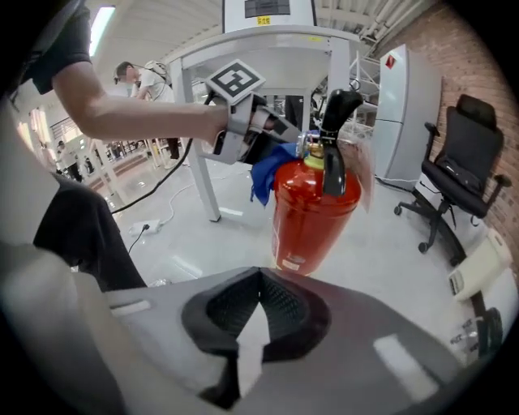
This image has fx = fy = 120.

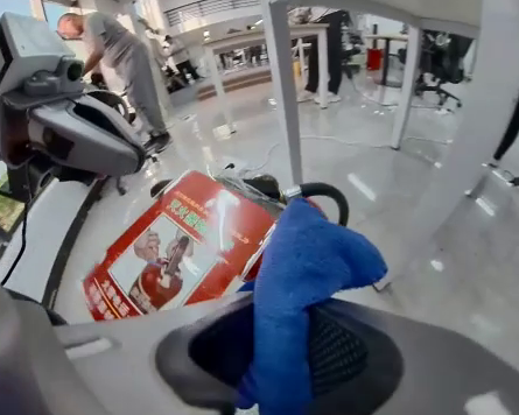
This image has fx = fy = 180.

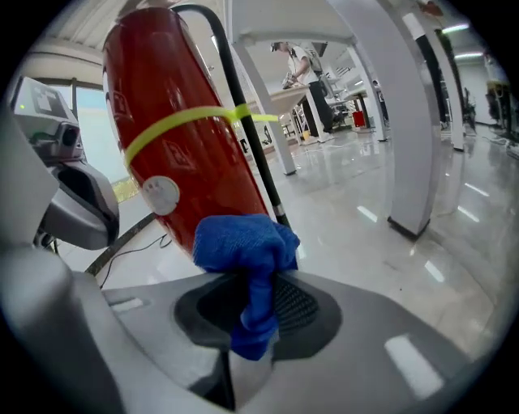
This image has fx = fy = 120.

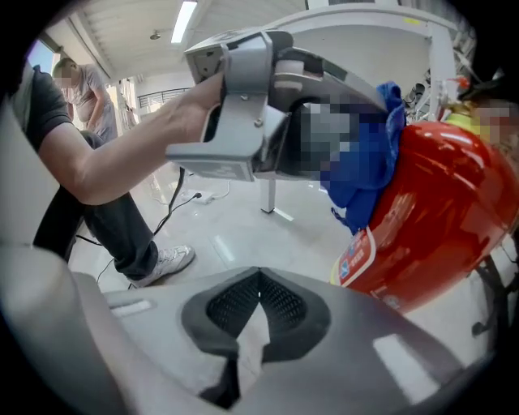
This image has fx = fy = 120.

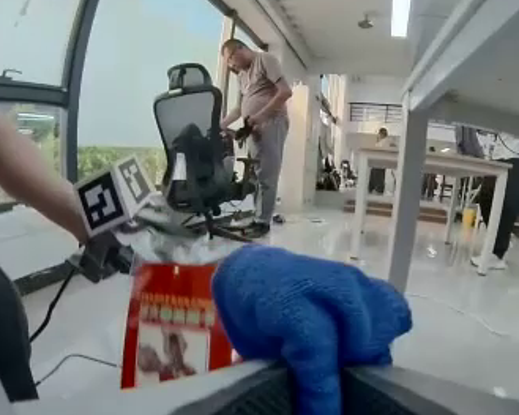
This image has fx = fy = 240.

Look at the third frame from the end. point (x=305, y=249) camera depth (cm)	17.2
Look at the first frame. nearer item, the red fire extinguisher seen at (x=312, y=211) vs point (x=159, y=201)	red fire extinguisher seen at (x=312, y=211)
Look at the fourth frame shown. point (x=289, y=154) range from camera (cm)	11.7
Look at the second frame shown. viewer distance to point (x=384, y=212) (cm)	60.9
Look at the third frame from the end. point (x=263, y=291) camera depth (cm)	9.1
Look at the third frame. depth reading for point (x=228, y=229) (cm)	9.5
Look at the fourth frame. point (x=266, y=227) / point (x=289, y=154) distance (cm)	44.1
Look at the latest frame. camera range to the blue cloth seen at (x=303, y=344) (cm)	8.1
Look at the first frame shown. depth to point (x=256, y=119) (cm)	15.6
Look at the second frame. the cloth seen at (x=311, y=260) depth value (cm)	8.2
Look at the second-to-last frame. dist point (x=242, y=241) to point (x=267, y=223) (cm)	14.4
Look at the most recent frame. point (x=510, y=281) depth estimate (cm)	94.1
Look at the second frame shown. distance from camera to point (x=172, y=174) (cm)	122.8
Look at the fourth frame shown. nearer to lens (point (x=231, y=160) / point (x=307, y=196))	point (x=231, y=160)
